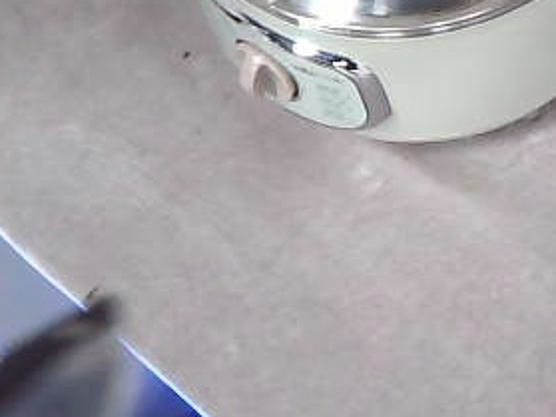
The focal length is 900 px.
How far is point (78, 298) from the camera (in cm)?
51.4
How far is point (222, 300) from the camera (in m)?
0.502
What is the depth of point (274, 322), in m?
0.493
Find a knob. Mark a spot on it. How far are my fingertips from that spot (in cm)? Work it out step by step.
Where the fingertips would meet: at (375, 318), depth ≈ 13.4 cm
Knob: at (266, 78), depth ≈ 45.4 cm
Forward = object depth - fingertip depth = 45.4 - 13.4 = 32.0 cm
Right of the fingertips ≈ -5.6 cm
Down from the fingertips ≈ -5.9 cm
Total distance = √(forward² + right² + down²) = √(32.0² + (-5.6)² + (-5.9)²) = 33.0 cm
